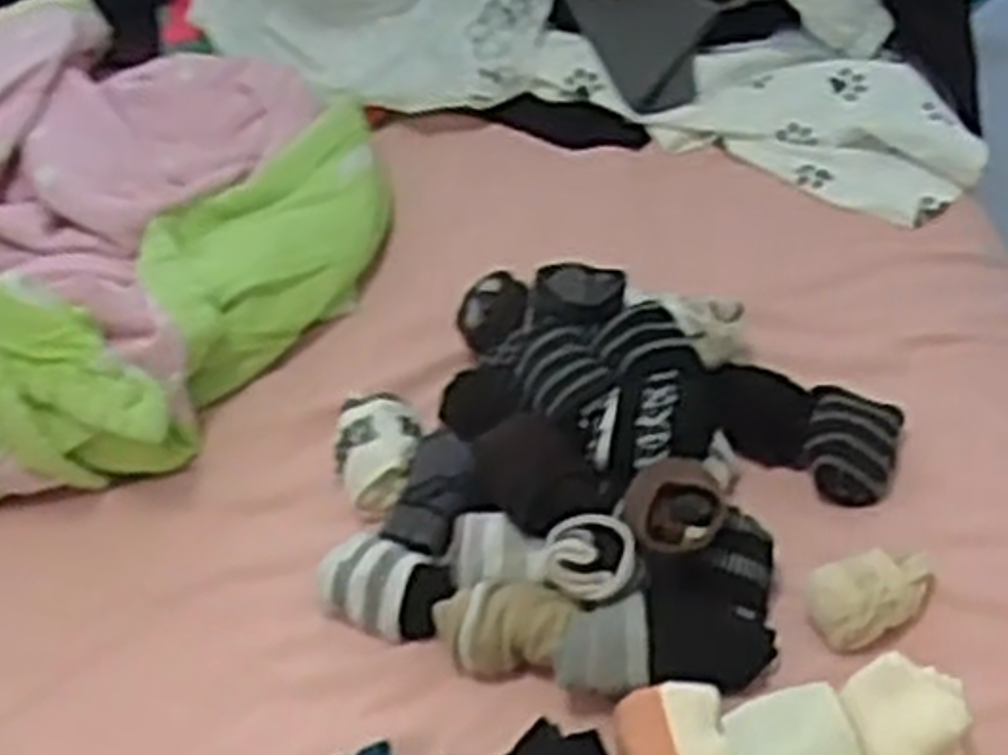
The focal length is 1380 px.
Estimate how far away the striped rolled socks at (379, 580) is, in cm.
89.5
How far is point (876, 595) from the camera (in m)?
0.845
